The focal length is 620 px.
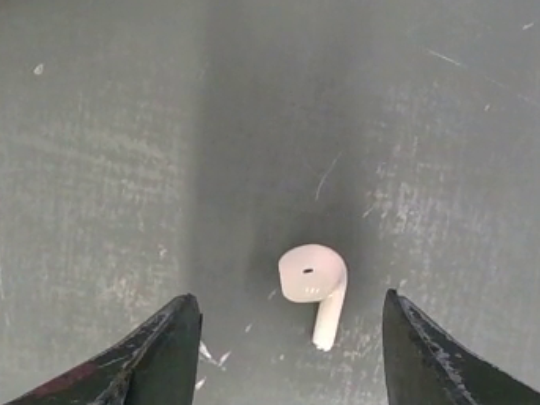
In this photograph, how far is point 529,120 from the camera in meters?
0.164

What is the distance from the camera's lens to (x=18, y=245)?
17.0 centimetres

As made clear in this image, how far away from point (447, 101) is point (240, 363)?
9.4 cm

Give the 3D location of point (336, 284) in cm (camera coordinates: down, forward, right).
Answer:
(2.2, 16.4, 1.8)

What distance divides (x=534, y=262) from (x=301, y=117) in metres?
0.079

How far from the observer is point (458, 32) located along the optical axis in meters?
0.159

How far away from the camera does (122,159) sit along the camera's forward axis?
16.6 cm

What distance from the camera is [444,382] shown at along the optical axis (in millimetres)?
90

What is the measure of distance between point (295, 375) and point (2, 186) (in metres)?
0.096

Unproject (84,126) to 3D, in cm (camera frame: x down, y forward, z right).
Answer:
(-1.9, 16.4, -4.8)

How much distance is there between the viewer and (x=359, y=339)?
0.177m

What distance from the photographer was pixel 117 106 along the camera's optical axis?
0.163 meters

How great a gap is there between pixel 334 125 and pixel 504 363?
88 millimetres

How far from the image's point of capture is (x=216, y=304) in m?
0.174

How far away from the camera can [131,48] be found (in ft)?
0.524

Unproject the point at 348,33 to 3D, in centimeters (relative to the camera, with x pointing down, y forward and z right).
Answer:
(-4.3, 15.9, 2.0)
